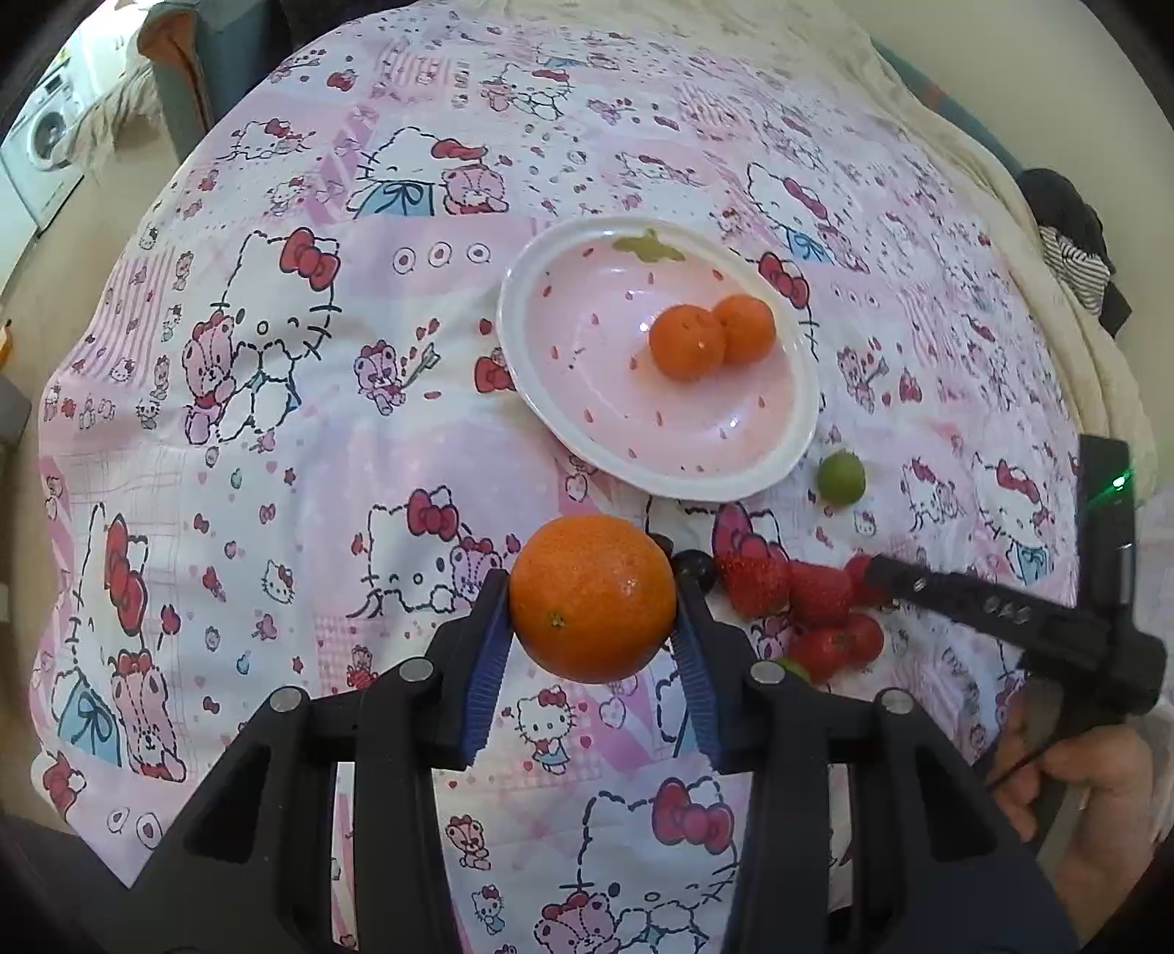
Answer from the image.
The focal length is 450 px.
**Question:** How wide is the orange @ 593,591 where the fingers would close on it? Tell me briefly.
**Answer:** About 1.5 inches across.

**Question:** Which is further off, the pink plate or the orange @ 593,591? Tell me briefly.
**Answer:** The pink plate is deeper.

